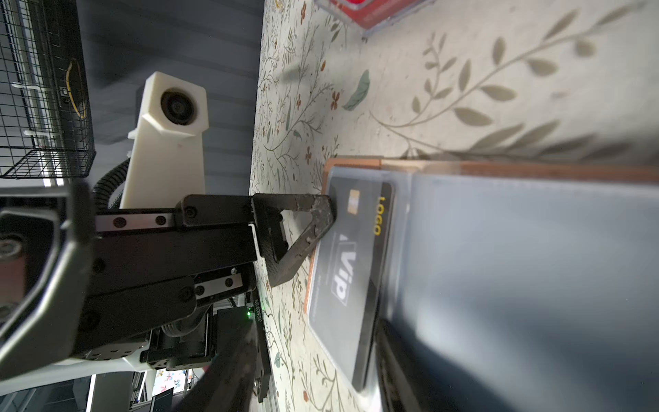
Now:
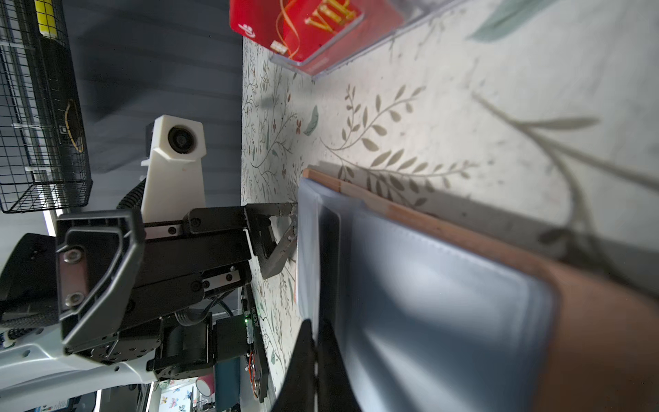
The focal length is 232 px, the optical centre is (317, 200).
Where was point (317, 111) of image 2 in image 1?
[368, 77]
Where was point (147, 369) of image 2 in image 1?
[141, 360]
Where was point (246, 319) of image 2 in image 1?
[249, 312]
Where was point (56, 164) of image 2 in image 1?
[58, 130]
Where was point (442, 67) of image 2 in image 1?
out of view
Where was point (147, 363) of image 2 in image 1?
[140, 353]
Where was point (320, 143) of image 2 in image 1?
[370, 119]
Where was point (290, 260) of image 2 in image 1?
[309, 257]
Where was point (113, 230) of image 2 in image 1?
moved
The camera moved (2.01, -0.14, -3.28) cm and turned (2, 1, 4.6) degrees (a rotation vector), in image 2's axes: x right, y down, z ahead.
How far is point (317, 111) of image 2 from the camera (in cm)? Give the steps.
Same point in image 1: (368, 77)
Lens distortion: small, but non-square pixels can throw off triangulation
Estimated depth ~ 15.7 cm
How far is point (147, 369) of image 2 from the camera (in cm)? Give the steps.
Same point in image 1: (141, 360)
Lens distortion: small, but non-square pixels can throw off triangulation
Estimated depth ~ 31.7 cm
